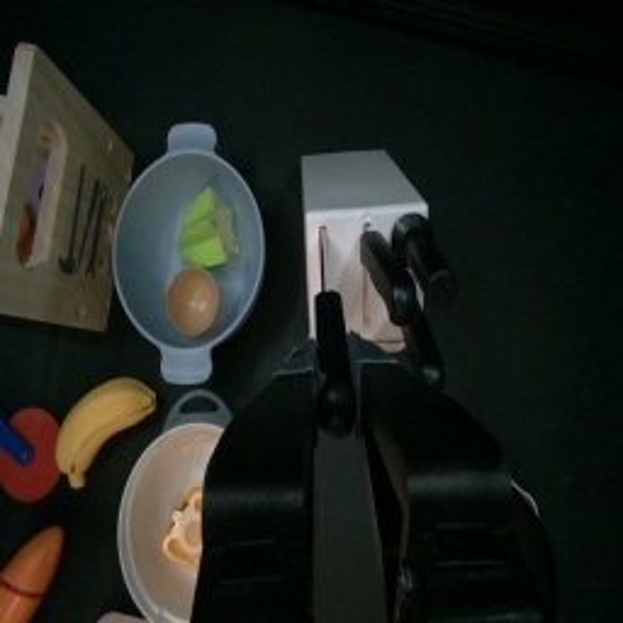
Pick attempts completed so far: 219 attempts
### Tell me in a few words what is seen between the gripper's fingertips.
A black handle

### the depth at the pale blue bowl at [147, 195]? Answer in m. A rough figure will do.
0.31 m

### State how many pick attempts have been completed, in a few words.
219 attempts

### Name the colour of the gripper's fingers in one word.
Black

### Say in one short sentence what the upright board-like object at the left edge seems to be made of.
It seems to be made of wood.

